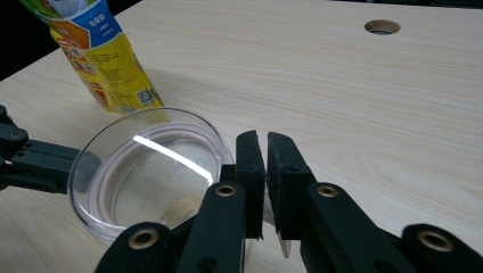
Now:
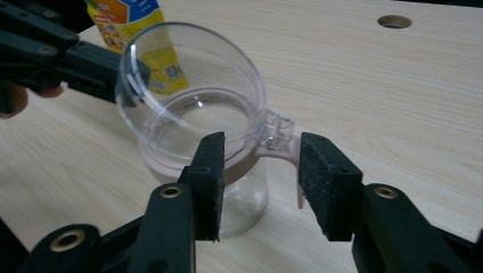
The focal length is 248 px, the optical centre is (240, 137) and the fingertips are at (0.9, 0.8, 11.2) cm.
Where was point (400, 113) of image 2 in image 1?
[393, 131]
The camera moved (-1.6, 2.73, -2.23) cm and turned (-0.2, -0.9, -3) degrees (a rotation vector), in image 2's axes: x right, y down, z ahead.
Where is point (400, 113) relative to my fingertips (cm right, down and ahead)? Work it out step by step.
Match in image 1: (393, 131)
Lens distortion: small
Corrected for the turn = (393, 131) rotated by (0.2, 0.9, 3) degrees = (399, 138)
Shift in y = 138 - 113 = 25 px
Pixels from centre = 138 - 137 = 1 px
Depth = (focal length × move down - pixels from centre × move ahead) / shift = (248 × 2.73 - 1 × (-2.23)) / 25 = (677.04 - (-2.23)) / 25 = 679.27 / 25 = 27.2 cm
Right of the camera ≈ 17.7 cm
Down from the camera ≈ -2.7 cm
Offset = (right, down, depth) - fingertips = (17.7, -2.7, 27.2) - (0.9, 0.8, 11.2) = (16.8, -3.5, 16.0) cm
If I closed now, would that point be between the fingertips? no
